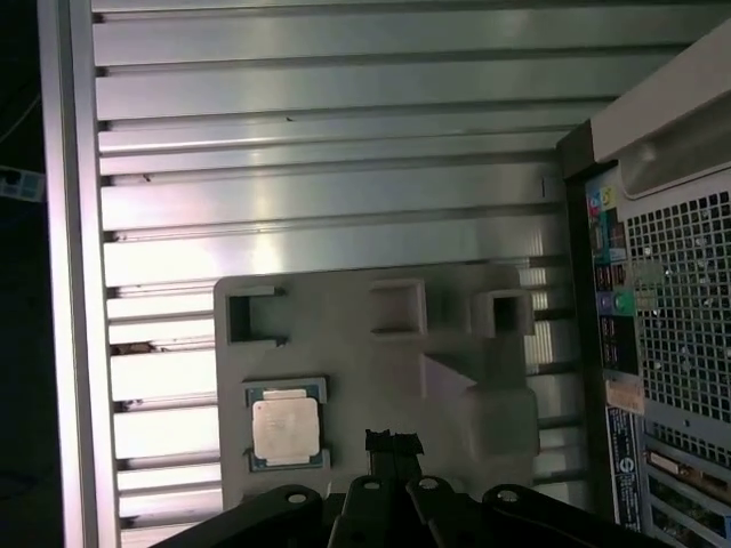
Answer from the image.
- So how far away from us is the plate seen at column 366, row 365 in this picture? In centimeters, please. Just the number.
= 31.6
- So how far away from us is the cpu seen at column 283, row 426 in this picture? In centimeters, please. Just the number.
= 29.7
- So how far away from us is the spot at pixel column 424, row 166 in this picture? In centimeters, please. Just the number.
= 33.3
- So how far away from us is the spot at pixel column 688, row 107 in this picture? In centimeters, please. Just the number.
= 20.6
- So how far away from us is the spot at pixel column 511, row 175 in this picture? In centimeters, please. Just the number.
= 33.6
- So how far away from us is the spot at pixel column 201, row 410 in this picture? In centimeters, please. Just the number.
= 31.4
